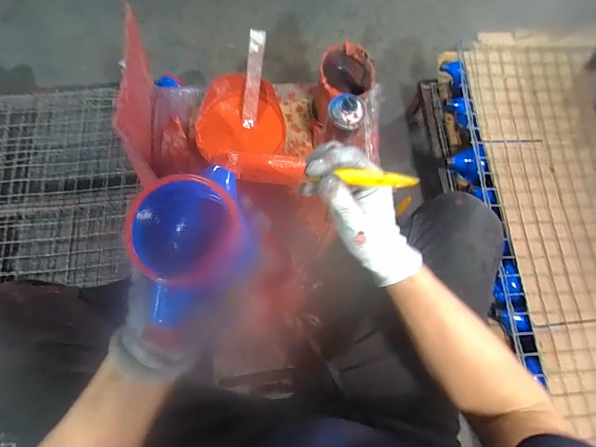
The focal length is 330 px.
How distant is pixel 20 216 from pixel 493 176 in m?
1.038

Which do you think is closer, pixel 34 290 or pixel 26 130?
pixel 34 290

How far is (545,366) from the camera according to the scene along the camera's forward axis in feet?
1.947

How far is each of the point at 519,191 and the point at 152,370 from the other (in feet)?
2.401

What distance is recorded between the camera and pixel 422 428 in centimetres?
42.5

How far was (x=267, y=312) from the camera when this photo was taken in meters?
0.786

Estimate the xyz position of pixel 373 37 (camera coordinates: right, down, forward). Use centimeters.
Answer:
(23.4, -58.2, 99.3)

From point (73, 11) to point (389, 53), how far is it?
3.250ft

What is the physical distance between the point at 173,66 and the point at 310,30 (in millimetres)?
457

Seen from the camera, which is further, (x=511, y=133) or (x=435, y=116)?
(x=435, y=116)

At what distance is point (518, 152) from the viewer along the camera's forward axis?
0.705 metres

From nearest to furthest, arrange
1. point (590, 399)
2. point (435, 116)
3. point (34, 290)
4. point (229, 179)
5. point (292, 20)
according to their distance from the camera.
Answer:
point (229, 179) → point (34, 290) → point (590, 399) → point (435, 116) → point (292, 20)

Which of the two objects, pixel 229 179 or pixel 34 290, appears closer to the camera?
pixel 229 179

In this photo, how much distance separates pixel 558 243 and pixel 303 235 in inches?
20.71

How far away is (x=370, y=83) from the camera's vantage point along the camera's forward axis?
58.9cm

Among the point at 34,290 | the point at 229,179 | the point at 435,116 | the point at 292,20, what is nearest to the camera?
the point at 229,179

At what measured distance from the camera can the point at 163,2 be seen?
1018mm

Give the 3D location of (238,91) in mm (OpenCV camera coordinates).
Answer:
(-106, -237, 568)

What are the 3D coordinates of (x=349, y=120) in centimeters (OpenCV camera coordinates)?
(8.3, -16.6, 51.8)

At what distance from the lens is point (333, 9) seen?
1045mm

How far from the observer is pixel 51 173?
0.740 m

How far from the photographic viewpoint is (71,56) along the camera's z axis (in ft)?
3.107

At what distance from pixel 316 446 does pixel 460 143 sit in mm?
752
